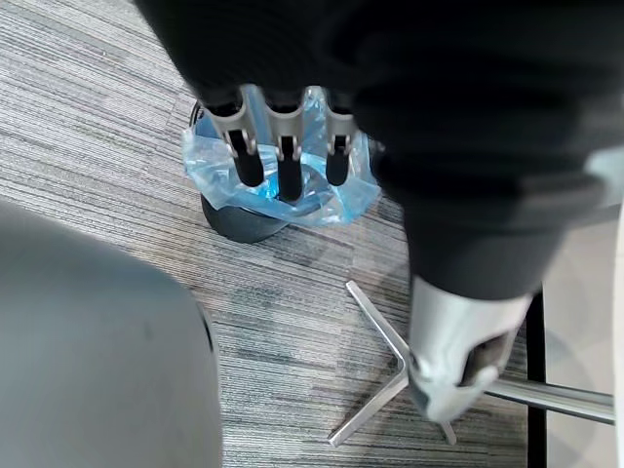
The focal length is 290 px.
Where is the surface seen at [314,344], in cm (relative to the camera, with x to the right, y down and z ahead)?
(-1.2, 21.1, 60.7)

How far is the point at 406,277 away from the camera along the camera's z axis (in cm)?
73.9

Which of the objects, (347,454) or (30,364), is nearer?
(30,364)

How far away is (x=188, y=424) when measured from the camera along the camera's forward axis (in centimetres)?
14.2

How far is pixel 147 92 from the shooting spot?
1.865ft

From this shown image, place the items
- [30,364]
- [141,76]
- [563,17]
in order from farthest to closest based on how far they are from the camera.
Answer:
1. [141,76]
2. [30,364]
3. [563,17]

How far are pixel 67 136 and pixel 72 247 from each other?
525 mm

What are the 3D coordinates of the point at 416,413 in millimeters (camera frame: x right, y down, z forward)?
(220, 389, 668)

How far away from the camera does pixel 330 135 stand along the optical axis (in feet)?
0.465

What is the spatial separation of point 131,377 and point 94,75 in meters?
0.646

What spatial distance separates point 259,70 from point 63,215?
1.870 ft

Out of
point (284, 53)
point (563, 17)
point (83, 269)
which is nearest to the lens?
point (563, 17)

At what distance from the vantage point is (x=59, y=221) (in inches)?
18.47

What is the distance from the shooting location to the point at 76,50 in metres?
0.532

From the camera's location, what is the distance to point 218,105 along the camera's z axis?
0.108 m

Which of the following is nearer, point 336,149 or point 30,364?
point 30,364

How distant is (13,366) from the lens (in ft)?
0.276

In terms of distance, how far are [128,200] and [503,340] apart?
59.6 centimetres

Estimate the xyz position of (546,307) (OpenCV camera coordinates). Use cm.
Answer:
(65.7, 18.8, 85.2)

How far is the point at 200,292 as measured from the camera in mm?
534

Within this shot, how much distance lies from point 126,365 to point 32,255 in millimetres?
54

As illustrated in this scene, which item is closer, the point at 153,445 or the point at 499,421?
the point at 153,445

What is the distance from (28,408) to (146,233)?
0.490 m
